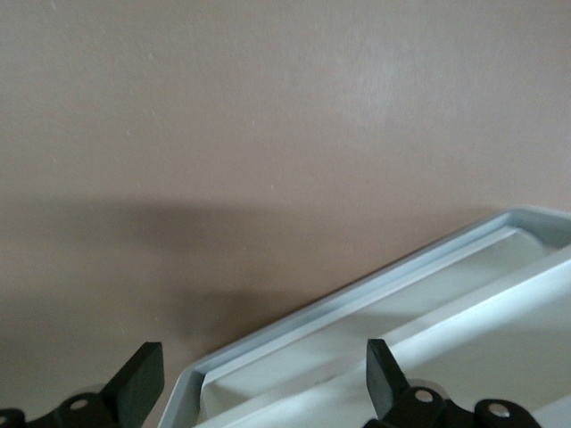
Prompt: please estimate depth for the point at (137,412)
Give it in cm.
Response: 13 cm

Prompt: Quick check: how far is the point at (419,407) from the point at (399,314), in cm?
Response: 13 cm

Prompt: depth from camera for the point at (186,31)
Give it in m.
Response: 0.22 m

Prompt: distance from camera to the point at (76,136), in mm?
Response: 235 mm

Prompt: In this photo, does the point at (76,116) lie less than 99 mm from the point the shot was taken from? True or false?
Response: false

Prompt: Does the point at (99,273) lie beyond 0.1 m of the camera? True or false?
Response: true

